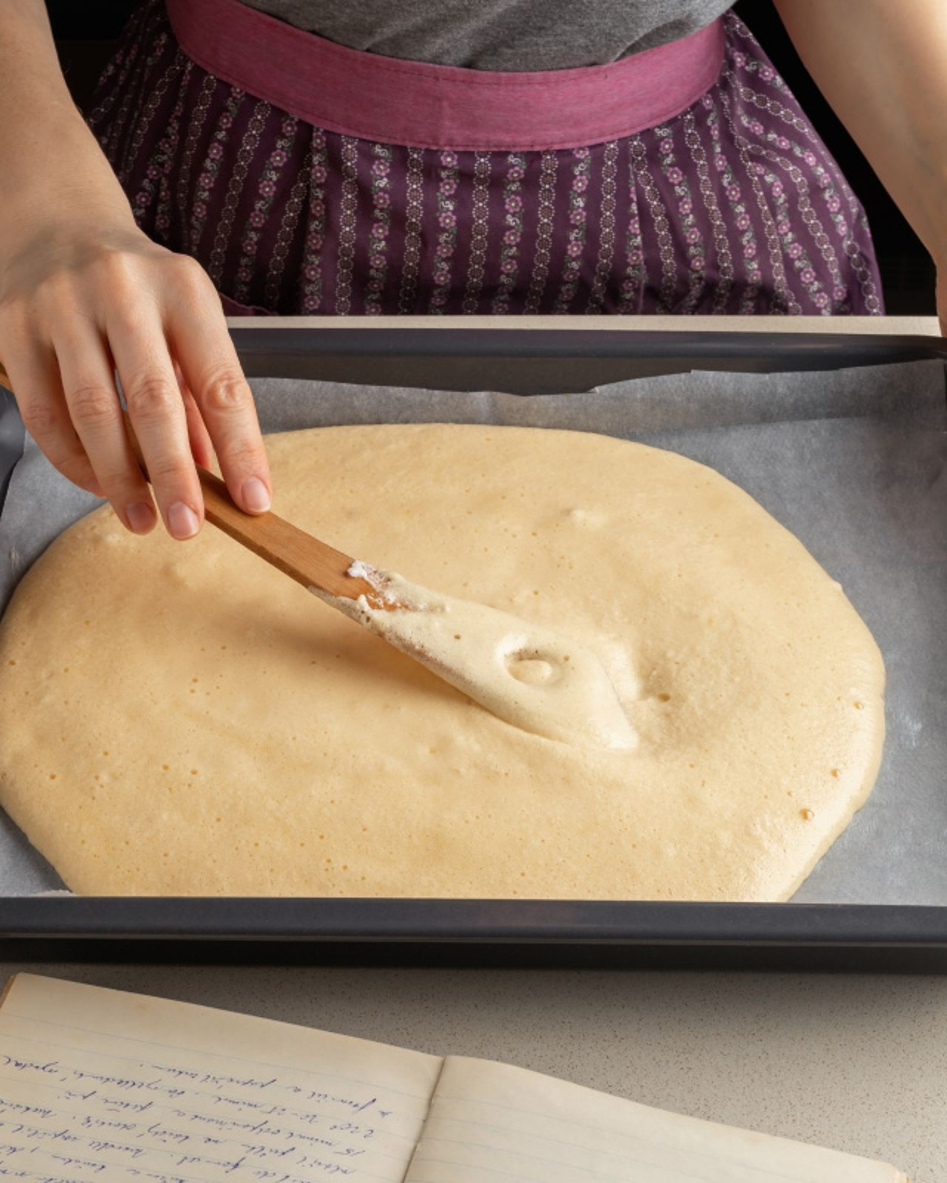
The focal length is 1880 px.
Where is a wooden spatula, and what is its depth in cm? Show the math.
Location: (280, 541)
Edges: (126, 429), (398, 607)
Size in the image = sqrt((398 - 126)^2 + (607 - 429)^2) = 325 px
Physical size: about 12.0 cm
Depth = focal length * physical size / size in the image = 1880 * 12.0 / 325 = 69.4 cm
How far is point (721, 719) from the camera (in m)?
0.697
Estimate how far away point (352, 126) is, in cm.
85.8
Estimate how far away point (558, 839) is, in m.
0.664
